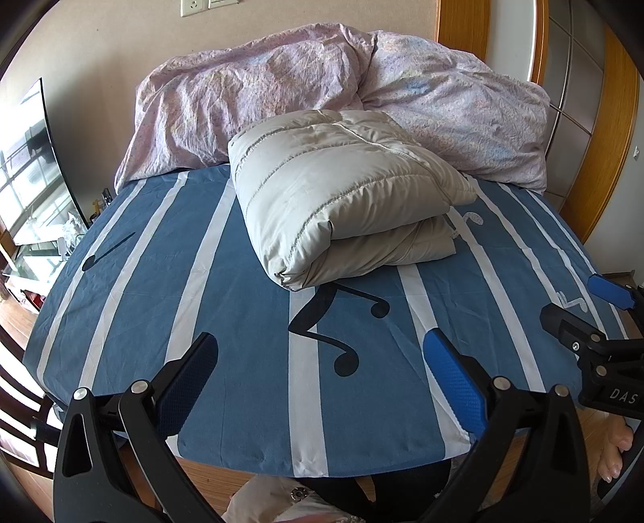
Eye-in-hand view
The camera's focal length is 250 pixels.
> What's the range from the camera to the blue-and-white striped bed sheet at [241, 314], in inches? Roughly is fine. Tell me briefly.
10 inches, roughly.
> Tell me the distance from the viewpoint to the crumpled pink floral duvet at [362, 93]. I need it in inches. Roughly is fine. Tell me briefly.
Its depth is about 19 inches.
> Am I right that the spot at [372, 313] is closer to the camera than the spot at [422, 265], or not? Answer yes or no.
yes
> Is distance camera to the spot at [265, 433] smaller than 3.9 inches? Answer yes or no.
no
> Who's farther from the camera here, the spot at [118, 177] or the spot at [487, 380]? Tell me briefly.
The spot at [118, 177] lies farther out.
> Estimate how far from the lens the spot at [404, 236] is. I need it in inches. Roughly is fine. Tell me briefly.
About 11 inches from the camera.
> Please tell me the depth of the spot at [451, 237] as seen from the camera. I need it in inches. Roughly is fine. Tell me briefly.
It's roughly 12 inches from the lens.
